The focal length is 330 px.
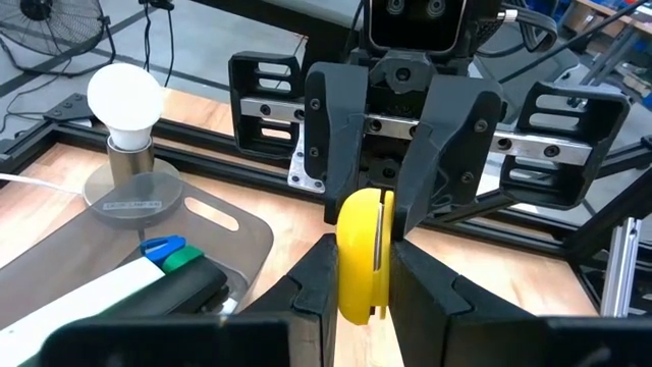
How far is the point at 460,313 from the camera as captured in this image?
2.29 inches

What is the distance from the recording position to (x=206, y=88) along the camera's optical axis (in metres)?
2.00

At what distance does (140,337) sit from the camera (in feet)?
0.12

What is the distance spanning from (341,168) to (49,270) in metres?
0.24

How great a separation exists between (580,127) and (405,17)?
0.10m

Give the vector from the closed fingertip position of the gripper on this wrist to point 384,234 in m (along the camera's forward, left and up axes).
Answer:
(-0.014, -0.006, 0.005)

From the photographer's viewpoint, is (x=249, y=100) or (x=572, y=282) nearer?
(x=249, y=100)

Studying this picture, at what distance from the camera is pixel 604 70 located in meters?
3.46

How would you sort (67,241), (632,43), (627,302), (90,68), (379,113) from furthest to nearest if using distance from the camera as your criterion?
(632,43) > (90,68) > (627,302) > (67,241) > (379,113)

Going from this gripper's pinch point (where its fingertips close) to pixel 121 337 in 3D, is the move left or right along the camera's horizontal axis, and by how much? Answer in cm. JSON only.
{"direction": "left", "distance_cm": 3.3}

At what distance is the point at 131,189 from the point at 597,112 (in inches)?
13.21

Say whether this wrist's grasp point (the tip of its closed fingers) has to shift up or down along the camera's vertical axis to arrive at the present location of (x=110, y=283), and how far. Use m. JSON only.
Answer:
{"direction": "down", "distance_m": 0.053}

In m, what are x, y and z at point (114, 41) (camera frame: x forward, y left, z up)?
(2.123, 1.393, 0.948)

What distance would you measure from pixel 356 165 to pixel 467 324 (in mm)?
67

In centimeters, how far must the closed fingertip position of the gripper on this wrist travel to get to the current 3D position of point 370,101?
8.4

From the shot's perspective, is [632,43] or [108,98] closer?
[108,98]

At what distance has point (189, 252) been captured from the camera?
0.982ft

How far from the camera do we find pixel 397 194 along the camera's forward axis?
10.1cm

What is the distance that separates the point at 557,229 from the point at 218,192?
50.3cm

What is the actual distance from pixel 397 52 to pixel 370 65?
0.58 inches

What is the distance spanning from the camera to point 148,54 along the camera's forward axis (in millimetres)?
2083

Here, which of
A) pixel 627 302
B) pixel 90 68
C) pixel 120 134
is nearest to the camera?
pixel 120 134

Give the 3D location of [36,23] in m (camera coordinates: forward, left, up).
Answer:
(1.706, 1.525, 0.850)

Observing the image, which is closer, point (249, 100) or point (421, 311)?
point (421, 311)

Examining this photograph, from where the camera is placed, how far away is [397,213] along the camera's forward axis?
0.10 metres

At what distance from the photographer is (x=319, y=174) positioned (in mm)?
171

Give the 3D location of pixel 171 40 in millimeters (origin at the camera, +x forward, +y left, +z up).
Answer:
(2266, 1088, 1016)
